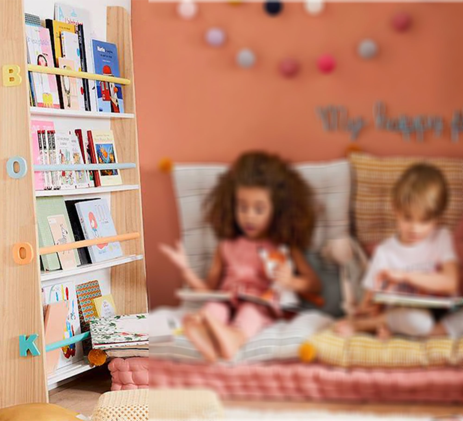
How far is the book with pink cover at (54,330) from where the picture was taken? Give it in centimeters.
Roughly 338.5 centimeters.

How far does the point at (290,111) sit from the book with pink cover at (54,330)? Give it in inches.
Roughly 80.7 inches.

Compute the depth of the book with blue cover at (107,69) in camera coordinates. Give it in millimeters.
Roughly 3698 millimeters.

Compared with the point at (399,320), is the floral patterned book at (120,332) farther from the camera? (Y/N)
Y.

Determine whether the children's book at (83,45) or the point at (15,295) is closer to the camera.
The point at (15,295).

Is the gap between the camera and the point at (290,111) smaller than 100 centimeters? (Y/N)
N.

